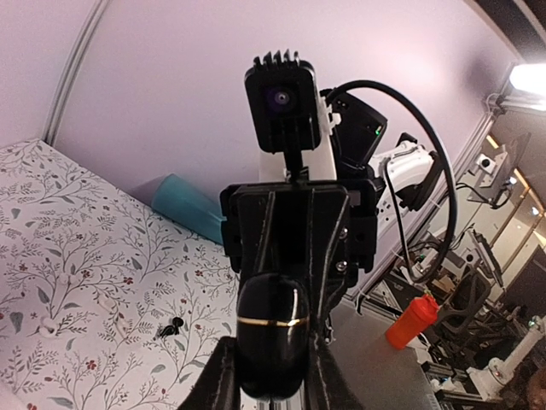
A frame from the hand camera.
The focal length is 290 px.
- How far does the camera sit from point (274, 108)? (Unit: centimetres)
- approx. 14.5cm
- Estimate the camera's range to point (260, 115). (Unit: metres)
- approx. 0.147m
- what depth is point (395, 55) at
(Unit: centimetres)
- approx. 60.8cm
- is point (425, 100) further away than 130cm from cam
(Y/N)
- N
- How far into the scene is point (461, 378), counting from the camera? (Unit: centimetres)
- approx. 69.7cm
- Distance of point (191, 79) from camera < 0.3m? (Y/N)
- N
